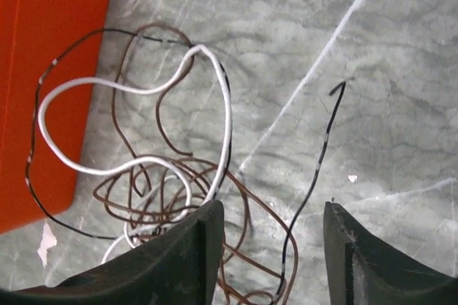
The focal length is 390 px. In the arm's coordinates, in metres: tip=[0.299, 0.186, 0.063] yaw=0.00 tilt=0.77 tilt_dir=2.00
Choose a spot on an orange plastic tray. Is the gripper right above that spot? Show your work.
Orange plastic tray: pixel (48, 9)
Spot straight below the gripper: (318, 179)
Gap right in the picture ~ -0.132 m
Gap up in the picture ~ 0.086 m
Picture right, in the arm's axes = (cos(yaw), sin(yaw)) = (cos(0.00), sin(0.00)) = (1.000, 0.000)
Picture up, in the arm's axes = (-sin(yaw), cos(yaw)) = (0.000, 1.000)
Move = gap right * picture right + gap up * picture up = -0.132 * (1.000, 0.000) + 0.086 * (0.000, 1.000) = (-0.132, 0.086) m
New position = tip + move = (0.299, 0.186) + (-0.132, 0.086) = (0.167, 0.272) m
Length of the move = sqrt((-0.132)**2 + 0.086**2) = 0.158 m
Lined up (within 0.02 m)? 0.158 >= 0.02, so no
